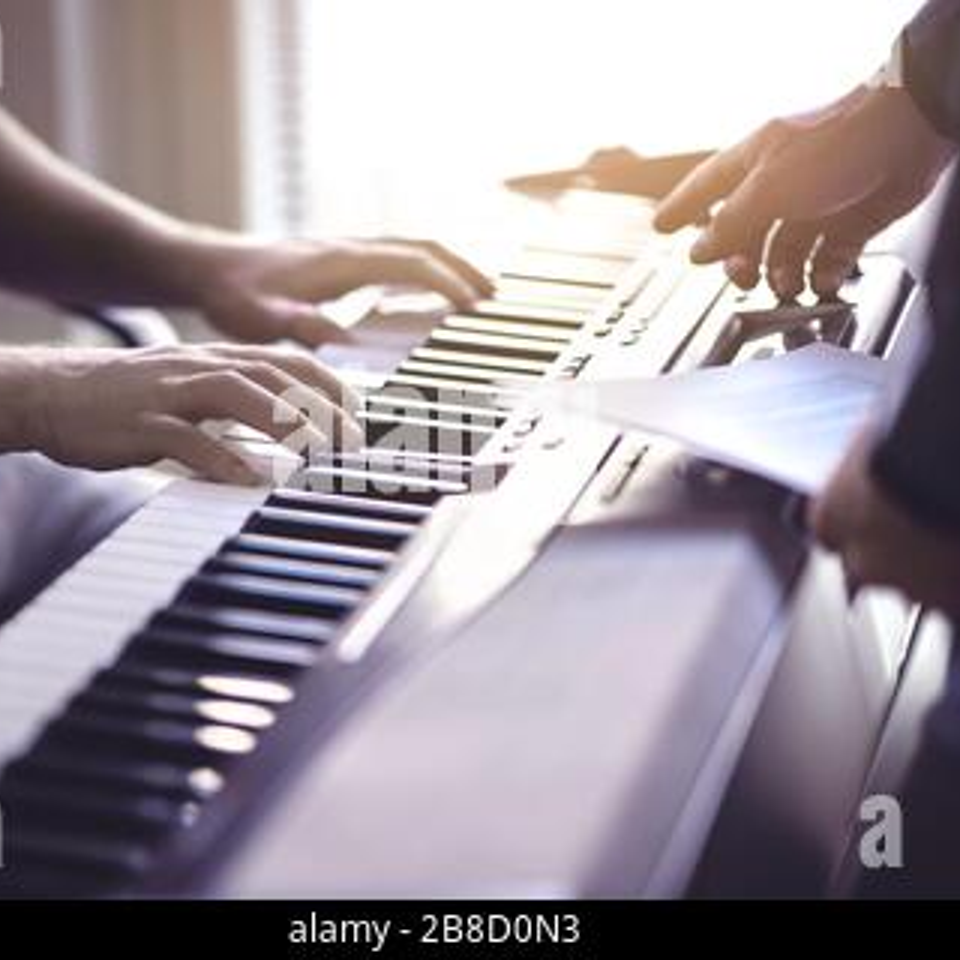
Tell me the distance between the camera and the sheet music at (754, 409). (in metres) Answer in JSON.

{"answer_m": 1.72}

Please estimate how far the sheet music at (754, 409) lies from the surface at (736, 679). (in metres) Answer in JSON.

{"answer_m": 0.25}

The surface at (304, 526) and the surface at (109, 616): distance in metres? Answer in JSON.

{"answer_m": 0.16}

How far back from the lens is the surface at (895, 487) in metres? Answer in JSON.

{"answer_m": 1.50}

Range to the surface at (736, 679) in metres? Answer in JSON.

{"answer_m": 1.53}

